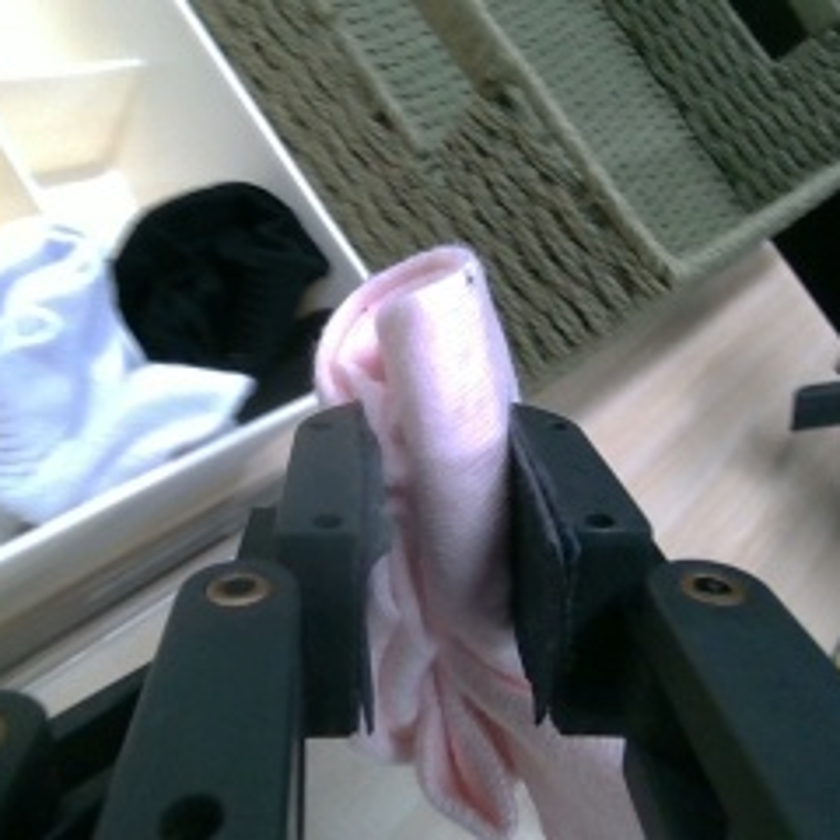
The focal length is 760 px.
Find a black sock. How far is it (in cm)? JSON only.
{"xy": [215, 264], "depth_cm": 21.2}
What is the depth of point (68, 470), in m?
0.162
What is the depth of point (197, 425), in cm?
16.4
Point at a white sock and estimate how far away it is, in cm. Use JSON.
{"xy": [29, 397], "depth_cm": 16.0}
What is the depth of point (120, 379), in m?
0.177
